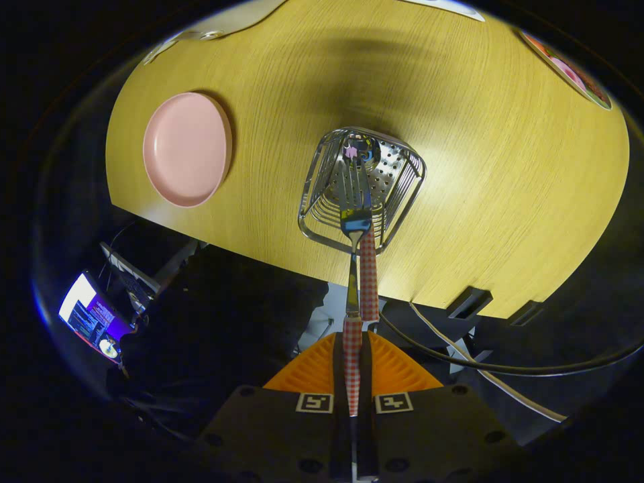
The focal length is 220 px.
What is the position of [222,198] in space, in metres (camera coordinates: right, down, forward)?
(-0.156, -0.077, 0.311)

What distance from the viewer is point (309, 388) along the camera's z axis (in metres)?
0.071

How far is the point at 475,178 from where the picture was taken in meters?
0.194

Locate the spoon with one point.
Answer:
[360, 150]

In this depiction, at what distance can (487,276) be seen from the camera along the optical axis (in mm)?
264

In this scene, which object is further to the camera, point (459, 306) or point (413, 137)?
point (459, 306)

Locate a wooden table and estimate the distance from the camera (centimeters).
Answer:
(497, 168), 17.6 centimeters

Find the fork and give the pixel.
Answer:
[354,201]

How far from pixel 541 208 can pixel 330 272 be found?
1.089ft

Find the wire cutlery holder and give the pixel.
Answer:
[406,184]

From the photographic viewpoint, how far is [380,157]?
21.3 centimetres

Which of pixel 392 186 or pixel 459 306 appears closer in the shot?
pixel 392 186

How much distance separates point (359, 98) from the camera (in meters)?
0.183

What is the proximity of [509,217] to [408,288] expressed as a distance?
195mm

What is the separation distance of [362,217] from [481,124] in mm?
186

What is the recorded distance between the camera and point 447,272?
28.2 cm

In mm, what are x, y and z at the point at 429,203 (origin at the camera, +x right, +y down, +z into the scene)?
(124, -53, 232)

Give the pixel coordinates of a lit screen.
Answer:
[88,315]

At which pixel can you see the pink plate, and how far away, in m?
(187, 149), 0.268 m

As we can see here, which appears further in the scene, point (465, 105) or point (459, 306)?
point (459, 306)

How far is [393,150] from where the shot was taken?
0.204 metres

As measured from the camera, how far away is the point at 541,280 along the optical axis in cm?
23.2

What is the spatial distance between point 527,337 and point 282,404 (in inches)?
29.20
